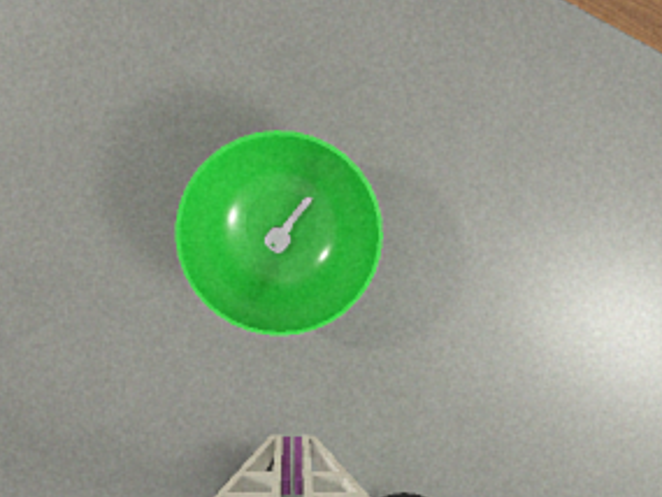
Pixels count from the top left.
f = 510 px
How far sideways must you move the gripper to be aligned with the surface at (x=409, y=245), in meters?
right: 0.097m
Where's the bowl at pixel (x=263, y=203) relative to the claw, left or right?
left
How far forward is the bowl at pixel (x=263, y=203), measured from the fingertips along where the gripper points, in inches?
approx. 11.5in
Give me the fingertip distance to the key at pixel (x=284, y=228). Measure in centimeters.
approx. 28.9cm
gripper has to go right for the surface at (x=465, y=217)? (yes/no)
yes
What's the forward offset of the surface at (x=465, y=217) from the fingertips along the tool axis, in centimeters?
approx. 29.6cm
